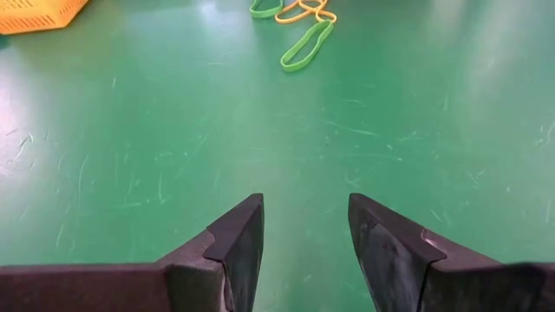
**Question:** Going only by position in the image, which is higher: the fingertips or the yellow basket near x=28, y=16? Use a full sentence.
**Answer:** In the image, the yellow basket near x=28, y=16 appears higher than the fingertips.

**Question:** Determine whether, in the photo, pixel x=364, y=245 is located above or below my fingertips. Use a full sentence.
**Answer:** In the photo, pixel x=364, y=245 is below the fingertips.

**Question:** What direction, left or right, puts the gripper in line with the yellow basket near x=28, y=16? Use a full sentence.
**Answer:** To bring the tool in line with the yellow basket near x=28, y=16, nudge it left.

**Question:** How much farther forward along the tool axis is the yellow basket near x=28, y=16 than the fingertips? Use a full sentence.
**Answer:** Along the tool axis, the yellow basket near x=28, y=16 sits beyond the tool tip by 28.3 centimetres.

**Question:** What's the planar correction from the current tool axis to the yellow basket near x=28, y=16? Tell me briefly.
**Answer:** Go 32.0 centimetres left and 10.3 centimetres up.

